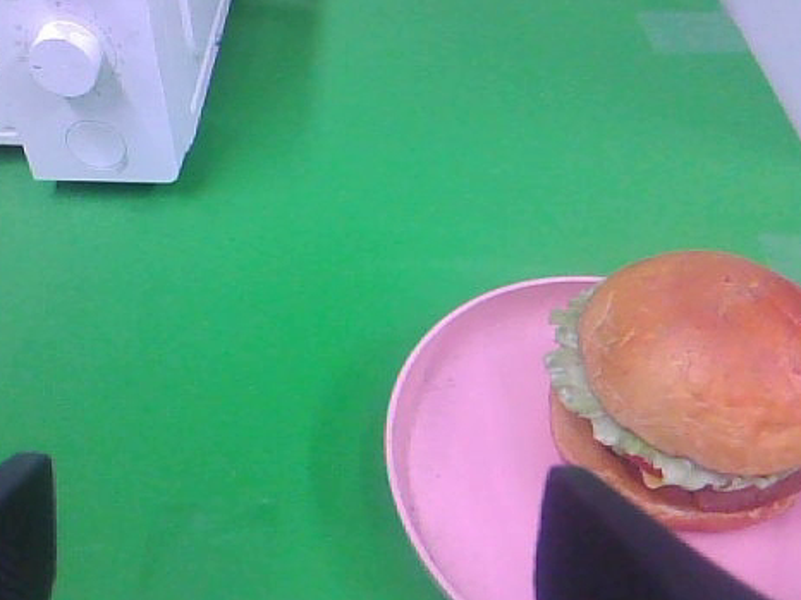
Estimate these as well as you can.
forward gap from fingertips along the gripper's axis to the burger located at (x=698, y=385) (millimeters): 194
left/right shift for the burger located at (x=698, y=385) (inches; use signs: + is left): -6
